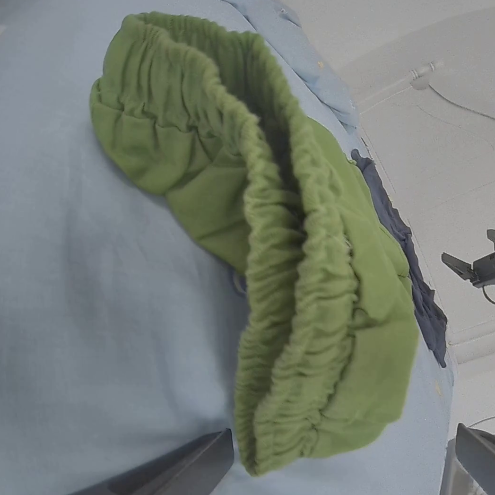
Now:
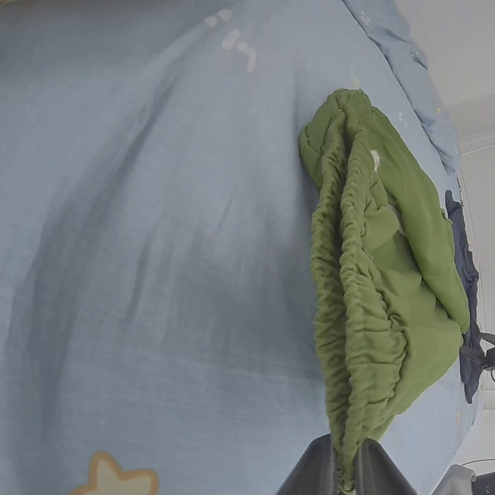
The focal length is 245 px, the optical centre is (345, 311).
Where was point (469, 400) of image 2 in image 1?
[442, 364]
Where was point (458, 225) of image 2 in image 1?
[374, 182]
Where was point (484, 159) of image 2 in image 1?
[385, 112]
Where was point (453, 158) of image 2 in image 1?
[351, 114]
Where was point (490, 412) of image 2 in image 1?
[465, 365]
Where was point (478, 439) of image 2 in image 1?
[463, 395]
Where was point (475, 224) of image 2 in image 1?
[393, 180]
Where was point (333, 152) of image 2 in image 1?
moved
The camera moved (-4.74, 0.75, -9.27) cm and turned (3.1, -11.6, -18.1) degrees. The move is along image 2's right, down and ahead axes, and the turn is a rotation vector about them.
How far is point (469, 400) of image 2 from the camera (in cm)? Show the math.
In image 1: (442, 364)
Lens distortion: too large to triangulate
Depth by eye ≈ 64.9 cm
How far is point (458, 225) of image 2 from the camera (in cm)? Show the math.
In image 1: (374, 182)
Lens distortion: too large to triangulate
Depth by eye ≈ 67.9 cm
